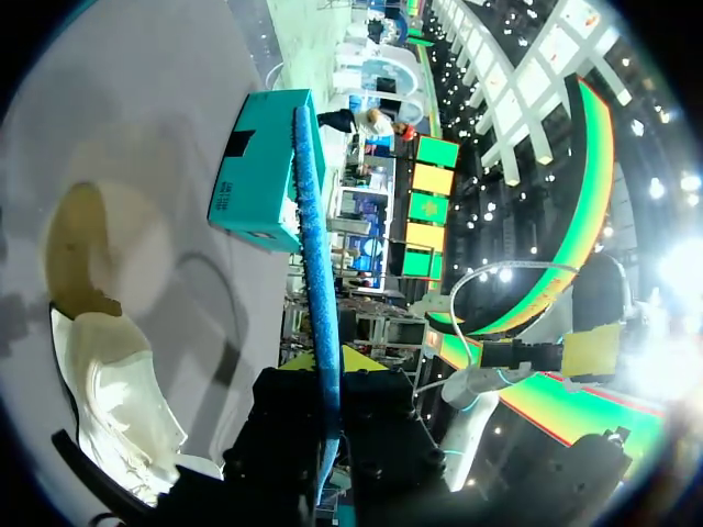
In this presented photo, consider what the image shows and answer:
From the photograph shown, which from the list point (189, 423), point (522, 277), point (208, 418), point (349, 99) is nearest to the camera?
point (189, 423)

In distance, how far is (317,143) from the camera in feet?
1.840

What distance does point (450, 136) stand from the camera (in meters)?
6.571

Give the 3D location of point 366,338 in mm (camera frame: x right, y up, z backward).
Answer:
(234, -802, -2367)

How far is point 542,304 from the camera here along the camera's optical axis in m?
3.219

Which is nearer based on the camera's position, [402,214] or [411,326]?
[411,326]

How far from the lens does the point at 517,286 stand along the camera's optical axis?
406.2cm

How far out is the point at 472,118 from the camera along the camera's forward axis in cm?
567.2

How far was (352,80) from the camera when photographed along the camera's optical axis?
426.7cm

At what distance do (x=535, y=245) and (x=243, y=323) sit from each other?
5.434m

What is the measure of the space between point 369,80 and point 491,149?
360.8 centimetres

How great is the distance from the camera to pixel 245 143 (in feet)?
1.184

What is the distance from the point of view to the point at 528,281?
3.788 metres

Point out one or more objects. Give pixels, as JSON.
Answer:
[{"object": "insole", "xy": [320, 265]}, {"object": "shoe", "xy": [111, 407]}]

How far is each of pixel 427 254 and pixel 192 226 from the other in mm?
2586

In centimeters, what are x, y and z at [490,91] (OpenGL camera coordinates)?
(413.8, 484.9, -421.9)

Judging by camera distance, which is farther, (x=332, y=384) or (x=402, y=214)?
(x=402, y=214)

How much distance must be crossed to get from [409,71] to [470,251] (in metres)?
5.059
